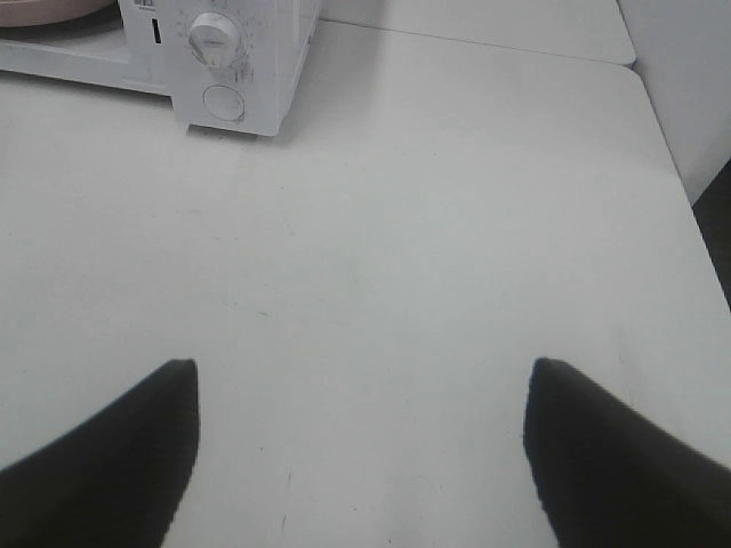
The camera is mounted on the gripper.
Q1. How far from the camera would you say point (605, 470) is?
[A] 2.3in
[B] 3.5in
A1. B

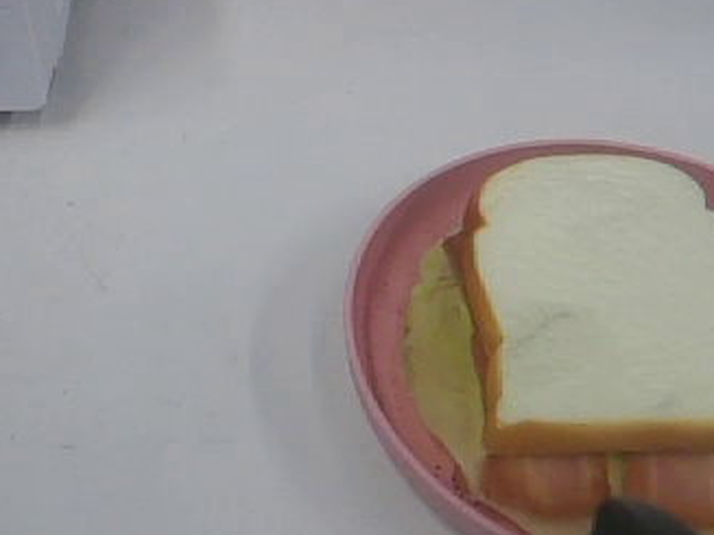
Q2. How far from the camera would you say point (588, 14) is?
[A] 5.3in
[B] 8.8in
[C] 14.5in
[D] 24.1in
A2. D

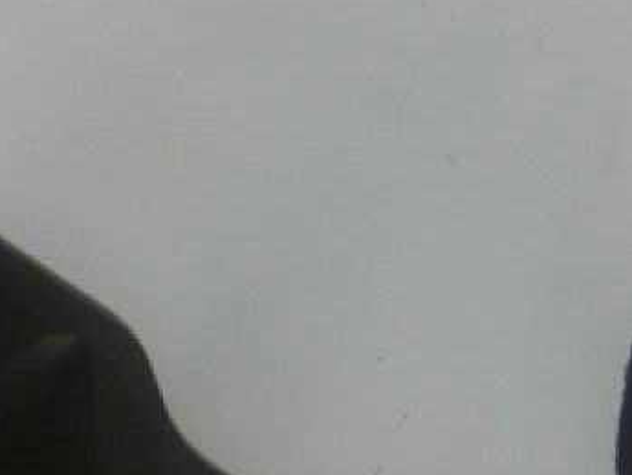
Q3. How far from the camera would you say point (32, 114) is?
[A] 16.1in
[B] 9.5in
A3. A

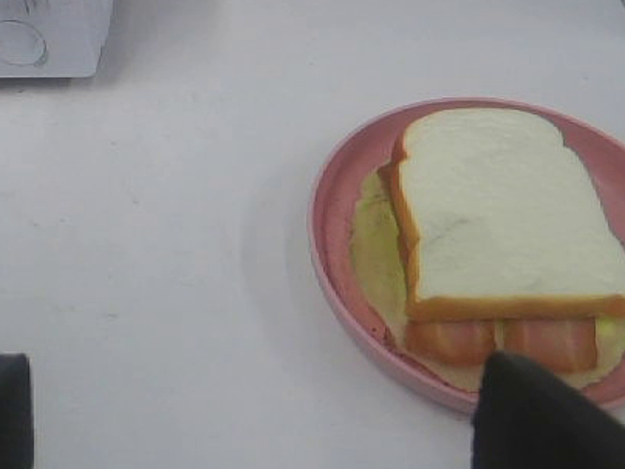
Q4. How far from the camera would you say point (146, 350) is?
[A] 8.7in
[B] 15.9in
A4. B

